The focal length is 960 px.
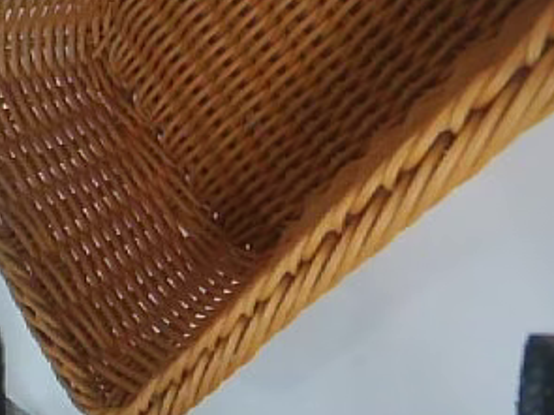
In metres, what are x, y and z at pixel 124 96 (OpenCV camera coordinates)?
(-0.063, -0.046, 0.396)

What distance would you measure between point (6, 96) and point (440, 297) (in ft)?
0.60

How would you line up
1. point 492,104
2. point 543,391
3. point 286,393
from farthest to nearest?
point 286,393 → point 492,104 → point 543,391

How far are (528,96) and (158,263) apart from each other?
18.8 centimetres

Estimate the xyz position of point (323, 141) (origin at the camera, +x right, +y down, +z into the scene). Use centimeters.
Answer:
(1.7, -2.3, 33.7)

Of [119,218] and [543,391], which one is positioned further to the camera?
[119,218]

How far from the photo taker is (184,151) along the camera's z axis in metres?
0.39

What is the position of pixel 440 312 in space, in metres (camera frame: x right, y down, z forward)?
(0.056, 0.036, 0.334)

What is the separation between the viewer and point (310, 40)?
329mm

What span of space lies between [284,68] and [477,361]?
0.12 metres

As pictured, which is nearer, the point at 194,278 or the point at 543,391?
the point at 543,391

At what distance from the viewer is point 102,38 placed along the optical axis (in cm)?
39.7

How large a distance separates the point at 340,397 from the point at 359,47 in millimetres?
142

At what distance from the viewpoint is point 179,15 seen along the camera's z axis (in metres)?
0.37

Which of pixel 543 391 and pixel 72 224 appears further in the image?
pixel 72 224

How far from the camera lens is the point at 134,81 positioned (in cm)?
39.2

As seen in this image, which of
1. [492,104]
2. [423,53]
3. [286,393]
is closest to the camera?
[492,104]

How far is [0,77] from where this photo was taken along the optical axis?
1.225 ft

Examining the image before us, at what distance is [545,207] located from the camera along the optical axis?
295 mm

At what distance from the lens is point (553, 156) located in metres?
0.29

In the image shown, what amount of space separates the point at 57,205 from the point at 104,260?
0.093 ft

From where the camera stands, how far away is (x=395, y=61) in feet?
1.01
